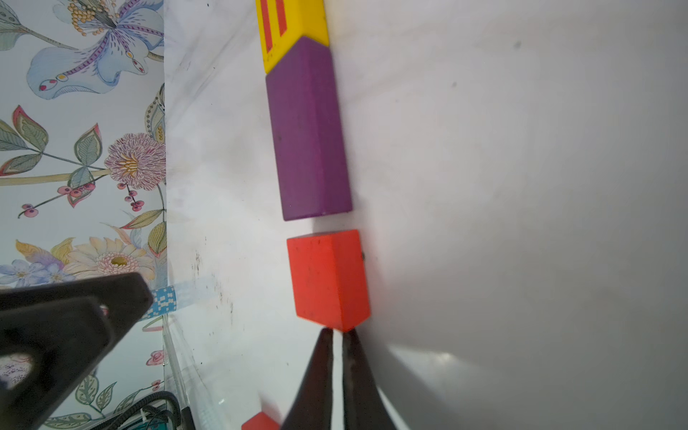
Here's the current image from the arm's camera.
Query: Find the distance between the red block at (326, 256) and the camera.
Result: About 79 millimetres
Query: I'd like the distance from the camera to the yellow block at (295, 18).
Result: About 83 millimetres
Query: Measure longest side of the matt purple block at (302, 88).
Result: About 56 millimetres
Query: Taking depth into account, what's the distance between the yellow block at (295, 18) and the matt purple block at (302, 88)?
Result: About 23 millimetres
